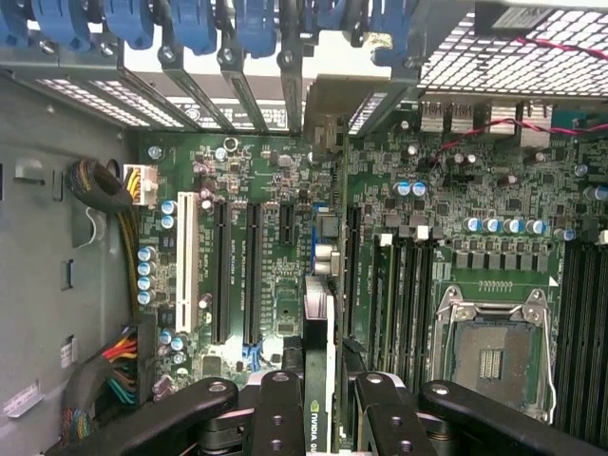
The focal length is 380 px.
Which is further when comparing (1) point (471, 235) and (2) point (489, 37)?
(1) point (471, 235)

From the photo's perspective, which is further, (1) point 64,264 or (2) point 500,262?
(2) point 500,262

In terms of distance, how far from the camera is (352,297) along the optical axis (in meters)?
0.238

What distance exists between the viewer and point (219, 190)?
0.776 feet

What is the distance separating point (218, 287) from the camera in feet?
0.781

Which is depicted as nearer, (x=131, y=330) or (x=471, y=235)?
(x=131, y=330)

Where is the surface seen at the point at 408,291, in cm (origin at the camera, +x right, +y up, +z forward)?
(6.7, -3.8, 23.9)

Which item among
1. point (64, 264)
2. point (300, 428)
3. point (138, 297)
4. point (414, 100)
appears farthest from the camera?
point (138, 297)

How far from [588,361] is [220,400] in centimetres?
26.1

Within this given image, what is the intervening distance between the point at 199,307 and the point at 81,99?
131mm

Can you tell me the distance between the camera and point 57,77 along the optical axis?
0.447 feet

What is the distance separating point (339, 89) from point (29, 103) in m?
0.125

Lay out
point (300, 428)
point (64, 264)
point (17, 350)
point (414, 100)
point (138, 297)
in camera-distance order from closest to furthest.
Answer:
point (300, 428) < point (17, 350) < point (64, 264) < point (414, 100) < point (138, 297)

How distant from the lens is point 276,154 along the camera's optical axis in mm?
234

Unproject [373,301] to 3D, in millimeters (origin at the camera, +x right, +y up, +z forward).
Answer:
(45, -44, 240)

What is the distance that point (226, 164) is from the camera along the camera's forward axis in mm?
236

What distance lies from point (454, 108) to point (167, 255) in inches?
7.70

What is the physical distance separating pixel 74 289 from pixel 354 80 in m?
0.167

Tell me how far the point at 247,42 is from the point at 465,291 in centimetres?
20.0

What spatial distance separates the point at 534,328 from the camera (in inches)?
9.49

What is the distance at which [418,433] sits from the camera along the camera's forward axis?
0.076 m

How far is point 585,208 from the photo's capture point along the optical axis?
9.38 inches

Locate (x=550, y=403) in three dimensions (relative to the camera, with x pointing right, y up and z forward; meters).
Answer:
(0.163, -0.113, 0.243)
